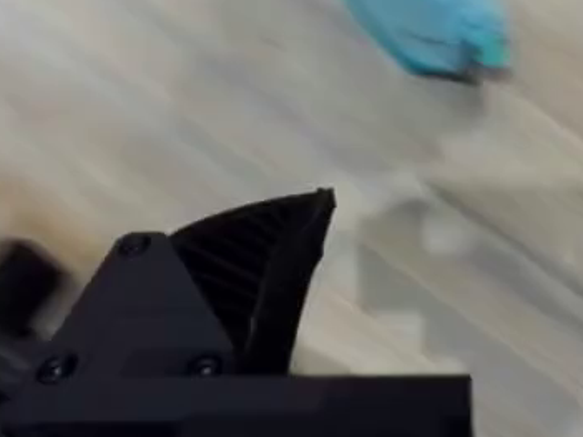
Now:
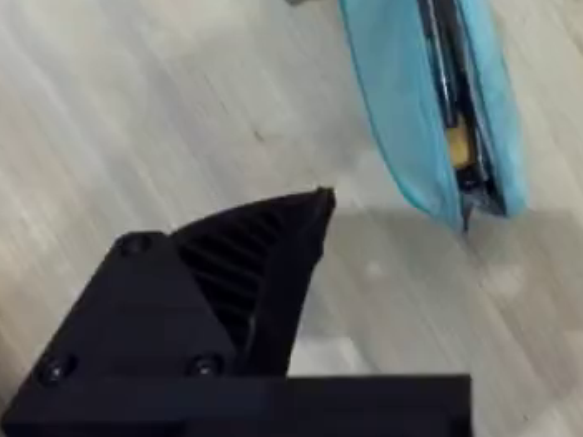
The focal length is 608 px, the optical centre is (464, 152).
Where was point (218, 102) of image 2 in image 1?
[220, 26]
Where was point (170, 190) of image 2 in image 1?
[214, 116]
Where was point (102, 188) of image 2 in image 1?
[160, 137]
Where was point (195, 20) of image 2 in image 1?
out of view
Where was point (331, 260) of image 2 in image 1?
[374, 122]
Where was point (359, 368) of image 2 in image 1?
[438, 204]
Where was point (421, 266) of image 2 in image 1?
[454, 97]
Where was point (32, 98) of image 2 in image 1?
[72, 86]
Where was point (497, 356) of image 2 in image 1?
[555, 149]
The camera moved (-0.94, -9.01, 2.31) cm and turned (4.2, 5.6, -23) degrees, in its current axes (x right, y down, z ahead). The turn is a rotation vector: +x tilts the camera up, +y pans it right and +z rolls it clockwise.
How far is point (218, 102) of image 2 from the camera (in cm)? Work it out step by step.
Same point in image 1: (220, 26)
Lens distortion: small
Corrected for the turn = (220, 26) rotated by (-4.2, -5.6, 23) degrees = (218, -32)
Parallax in y = -32 − 102 = -134 px
Pixels from centre = -32 − 152 = -184 px
Depth = (focal length × move down − pixels from centre × move ahead) / parallax = (608 × (-9.01) − (-184) × 2.31) / (-134) = (-5478.08 − (-425.04)) / (-134) = -5053.04 / (-134) = 37.7 cm
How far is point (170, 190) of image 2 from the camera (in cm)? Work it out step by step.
Same point in image 1: (214, 116)
Lens distortion: small
Corrected for the turn = (214, 116) rotated by (-4.2, -5.6, 23) degrees = (172, 49)
Parallax in y = 49 − 190 = -141 px
Pixels from centre = 49 − 152 = -103 px
Depth = (focal length × move down − pixels from centre × move ahead) / parallax = (608 × (-9.01) − (-103) × 2.31) / (-141) = (-5478.08 − (-237.93)) / (-141) = -5240.15 / (-141) = 37.2 cm
